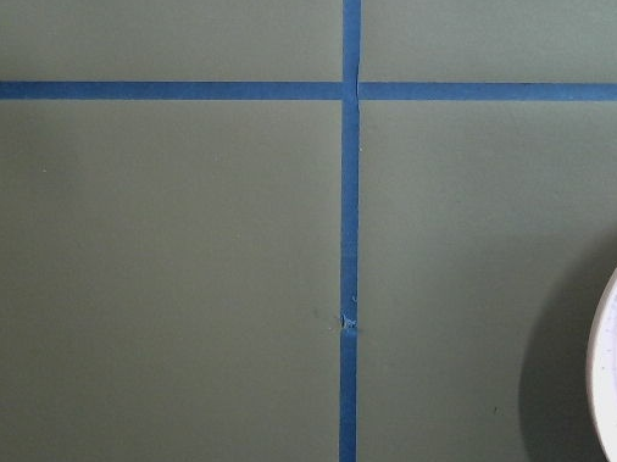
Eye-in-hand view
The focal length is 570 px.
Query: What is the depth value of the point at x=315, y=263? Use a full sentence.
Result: The point at x=315, y=263 sits 329 millimetres from the camera.
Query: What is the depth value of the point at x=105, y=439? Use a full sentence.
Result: Measured from the camera, the point at x=105, y=439 is 333 millimetres away.
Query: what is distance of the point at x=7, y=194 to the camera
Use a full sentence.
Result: The distance from the camera to the point at x=7, y=194 is 315 millimetres.
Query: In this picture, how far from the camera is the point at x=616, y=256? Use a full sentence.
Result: The camera sees the point at x=616, y=256 at a depth of 339 millimetres.
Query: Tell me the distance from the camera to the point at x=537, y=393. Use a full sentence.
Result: From the viewpoint of this photo, the point at x=537, y=393 is 345 millimetres away.
